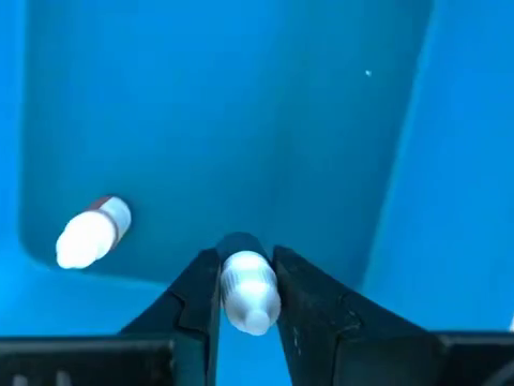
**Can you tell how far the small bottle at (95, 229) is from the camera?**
I'd estimate 12 centimeters.

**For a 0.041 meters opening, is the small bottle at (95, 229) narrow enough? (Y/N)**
Y

